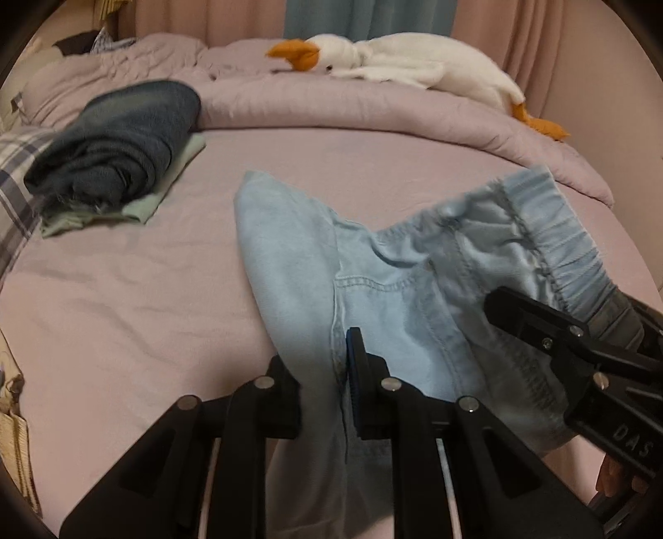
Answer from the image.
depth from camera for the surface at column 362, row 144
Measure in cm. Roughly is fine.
33
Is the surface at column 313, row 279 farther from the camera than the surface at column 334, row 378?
Yes.
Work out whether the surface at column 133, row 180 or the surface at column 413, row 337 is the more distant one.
surface at column 133, row 180
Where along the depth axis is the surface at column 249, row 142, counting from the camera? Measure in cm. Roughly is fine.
32
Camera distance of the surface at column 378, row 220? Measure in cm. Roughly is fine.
23
